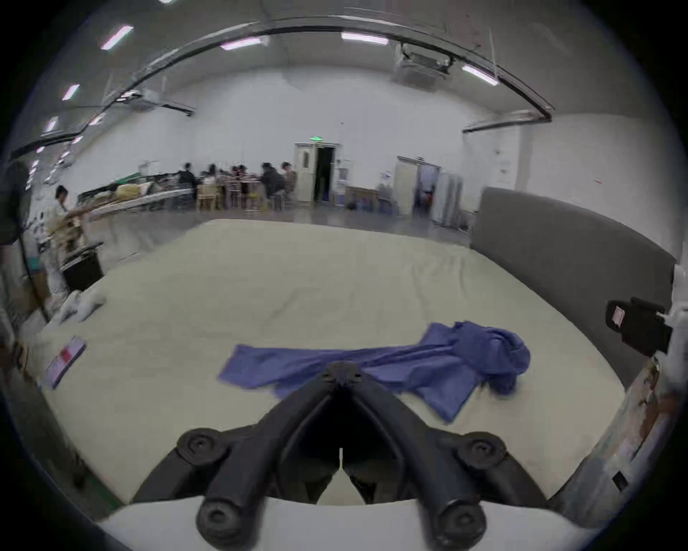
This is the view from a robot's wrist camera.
<question>From the camera, how far is point x=301, y=193?
A: 3.7 m
B: 6.8 m</question>
<answer>B</answer>
<question>Estimate how far from the lens point x=254, y=122 is.
A: 5.5 m
B: 2.6 m
C: 3.8 m
D: 1.8 m</question>
<answer>A</answer>
<question>For my depth test, please say which of point x=484, y=310 and point x=446, y=150 is the farther object.
A: point x=484, y=310
B: point x=446, y=150</question>
<answer>B</answer>
